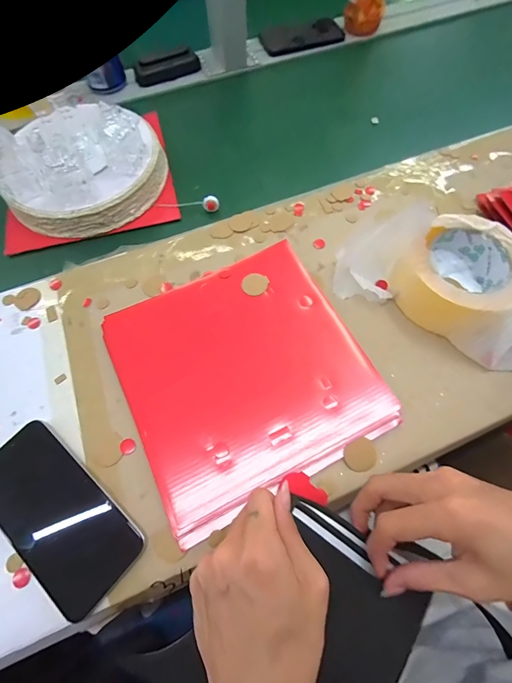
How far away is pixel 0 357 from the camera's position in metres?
0.351

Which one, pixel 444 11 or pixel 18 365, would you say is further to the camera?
pixel 444 11

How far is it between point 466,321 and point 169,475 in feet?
1.046

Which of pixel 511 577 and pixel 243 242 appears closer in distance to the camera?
pixel 511 577

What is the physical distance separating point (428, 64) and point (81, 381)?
86.7 centimetres

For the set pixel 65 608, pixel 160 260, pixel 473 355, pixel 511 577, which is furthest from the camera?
pixel 160 260

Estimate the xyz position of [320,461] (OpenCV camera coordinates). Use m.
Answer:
(0.057, 0.107, 0.293)

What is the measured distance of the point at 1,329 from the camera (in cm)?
36.4

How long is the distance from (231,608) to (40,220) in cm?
44.3

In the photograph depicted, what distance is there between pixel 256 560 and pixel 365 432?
0.155 metres

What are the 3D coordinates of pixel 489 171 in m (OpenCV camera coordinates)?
(0.310, -0.226, 0.438)

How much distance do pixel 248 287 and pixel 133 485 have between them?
22.4cm

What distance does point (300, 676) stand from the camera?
17.8cm

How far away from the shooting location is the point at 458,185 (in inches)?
16.84

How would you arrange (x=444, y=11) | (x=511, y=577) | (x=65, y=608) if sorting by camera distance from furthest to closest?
(x=444, y=11) > (x=65, y=608) > (x=511, y=577)

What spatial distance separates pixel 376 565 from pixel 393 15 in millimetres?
935

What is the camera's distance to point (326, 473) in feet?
0.955

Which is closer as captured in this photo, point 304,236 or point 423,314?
point 423,314

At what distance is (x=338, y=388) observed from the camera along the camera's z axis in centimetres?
31.5

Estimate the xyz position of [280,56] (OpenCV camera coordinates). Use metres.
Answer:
(0.043, -0.497, 0.576)

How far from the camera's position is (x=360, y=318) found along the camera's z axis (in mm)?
358

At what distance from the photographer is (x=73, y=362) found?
0.344 meters

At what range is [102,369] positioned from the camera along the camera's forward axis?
0.338 m
